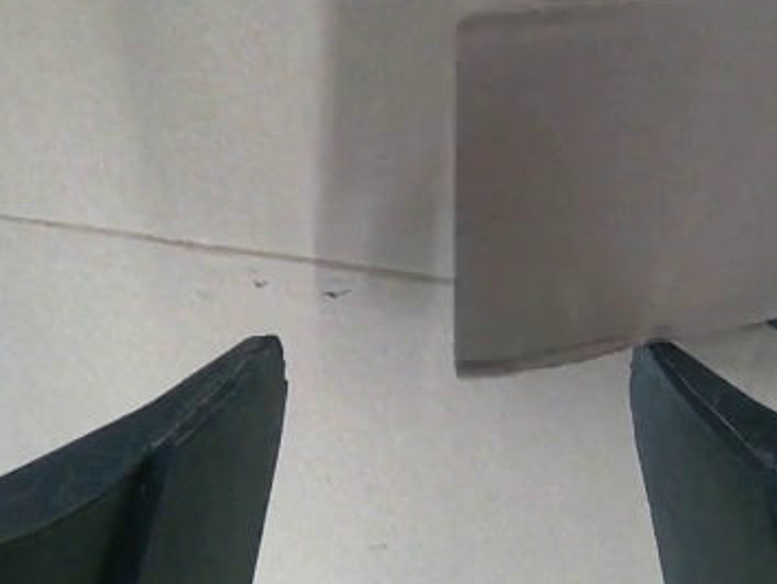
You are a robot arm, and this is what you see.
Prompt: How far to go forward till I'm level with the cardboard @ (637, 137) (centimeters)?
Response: 0.9 centimeters

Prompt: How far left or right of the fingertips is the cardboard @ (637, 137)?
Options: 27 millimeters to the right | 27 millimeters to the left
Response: 27 millimeters to the right

